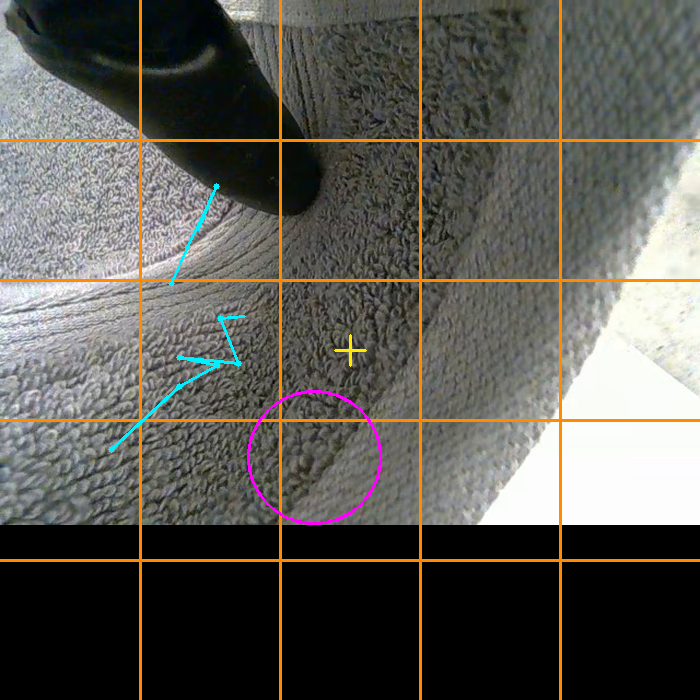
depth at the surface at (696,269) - 442 mm
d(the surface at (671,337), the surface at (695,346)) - 21 mm
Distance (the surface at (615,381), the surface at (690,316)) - 128 mm
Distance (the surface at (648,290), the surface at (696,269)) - 47 mm
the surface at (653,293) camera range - 467 mm
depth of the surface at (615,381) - 406 mm
